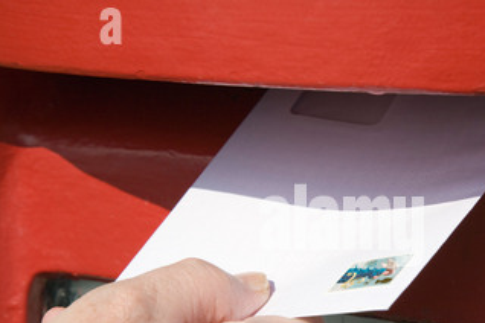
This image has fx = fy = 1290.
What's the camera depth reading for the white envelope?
The white envelope sits about 20.4 in away.

